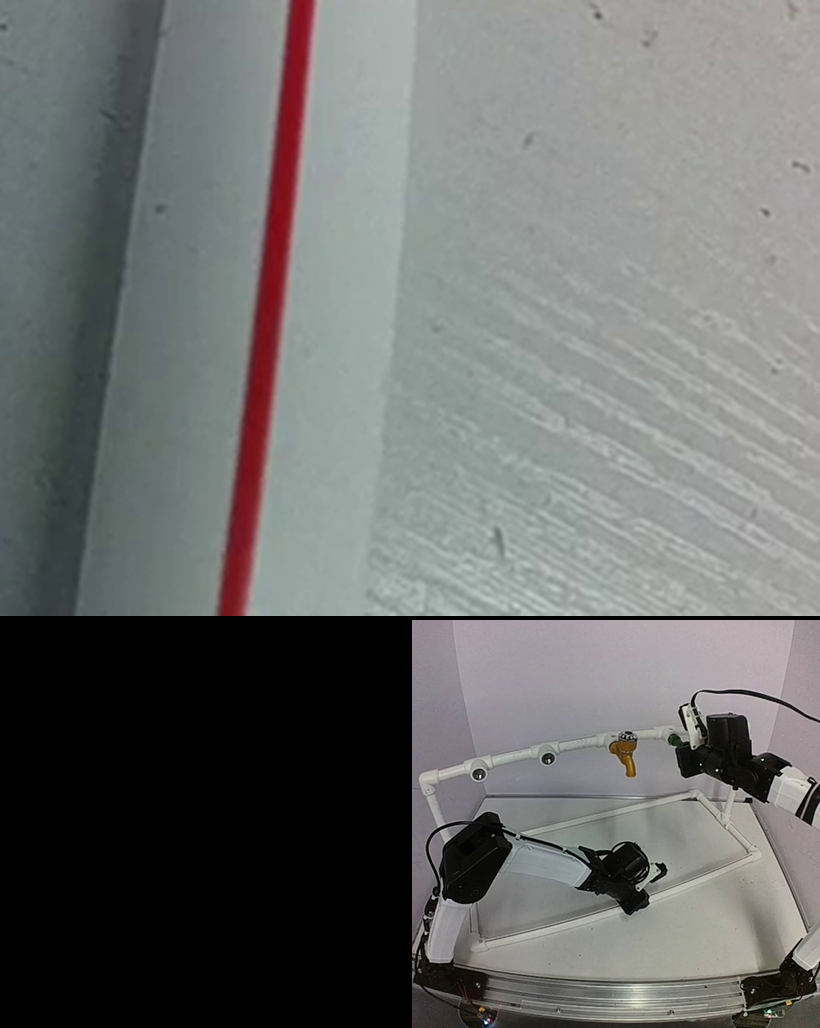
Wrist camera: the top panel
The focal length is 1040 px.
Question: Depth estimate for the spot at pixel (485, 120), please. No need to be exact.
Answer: Roughly 12 centimeters.

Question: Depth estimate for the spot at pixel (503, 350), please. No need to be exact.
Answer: Roughly 11 centimeters.

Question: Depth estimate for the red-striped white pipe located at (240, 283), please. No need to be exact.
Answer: Roughly 10 centimeters.

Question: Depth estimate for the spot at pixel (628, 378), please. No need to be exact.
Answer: Roughly 12 centimeters.

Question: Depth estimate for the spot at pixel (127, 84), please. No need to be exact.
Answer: Roughly 11 centimeters.

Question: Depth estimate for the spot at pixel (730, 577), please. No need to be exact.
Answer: Roughly 11 centimeters.

